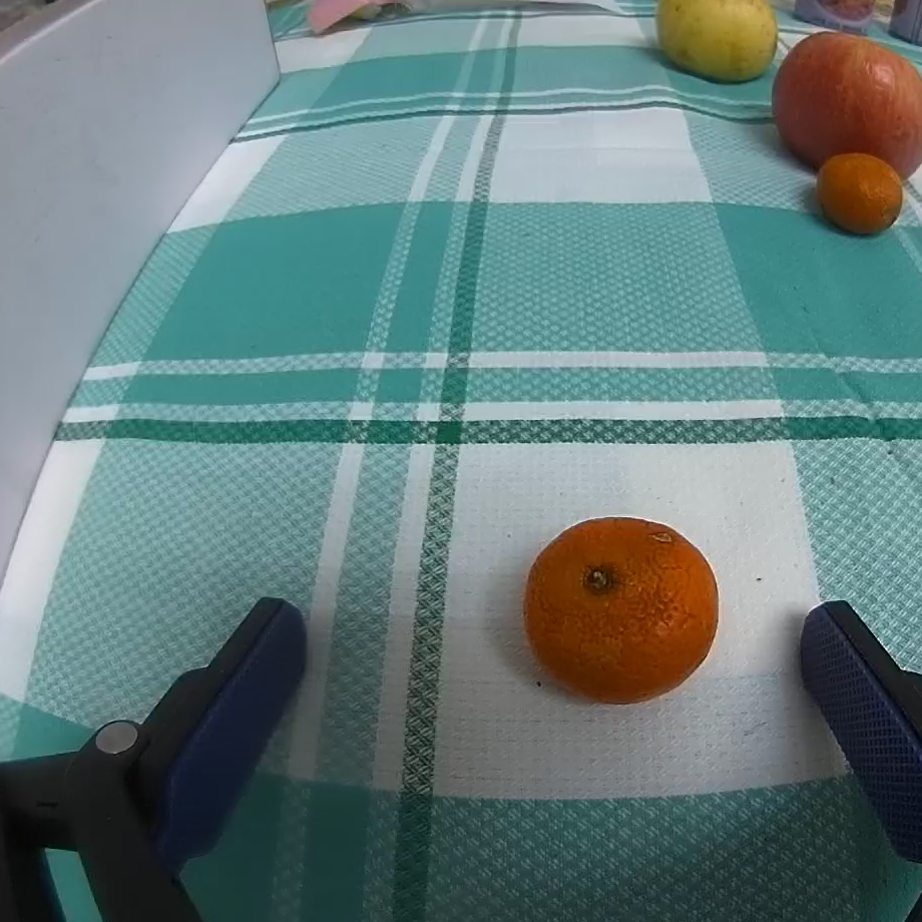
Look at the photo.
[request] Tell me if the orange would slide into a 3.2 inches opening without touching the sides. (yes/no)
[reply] Yes
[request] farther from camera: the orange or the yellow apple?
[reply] The yellow apple
